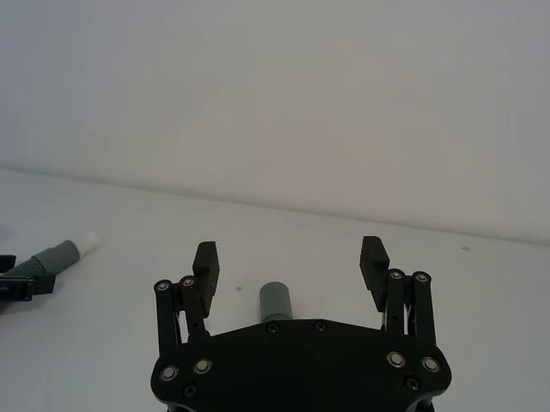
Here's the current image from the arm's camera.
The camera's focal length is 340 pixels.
- Camera-to-spot at pixel (125, 96) range (cm)? Leave out the unit.
= 47
- From where the camera is, is the spot at pixel (180, 47) the more distant one compared to the spot at pixel (16, 110)? (Y/N)
= N.
- How far from the camera would you say the spot at pixel (88, 360) is (cm)? Leave out the unit.
= 25
- camera to the spot at pixel (501, 214) distance pls
Give it in cm. Leave out the unit.
= 39
